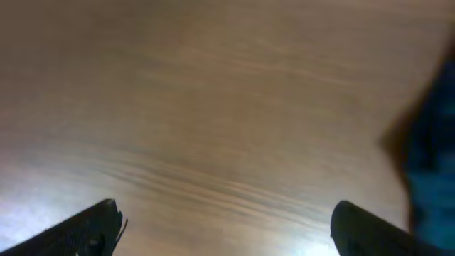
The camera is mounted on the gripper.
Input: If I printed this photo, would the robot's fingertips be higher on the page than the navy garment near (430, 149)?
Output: No.
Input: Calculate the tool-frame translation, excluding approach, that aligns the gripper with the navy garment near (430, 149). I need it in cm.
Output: Move the gripper 21.1 centimetres right and 4.8 centimetres down.
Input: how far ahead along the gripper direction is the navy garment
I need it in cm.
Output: Around 13.5 centimetres to go.
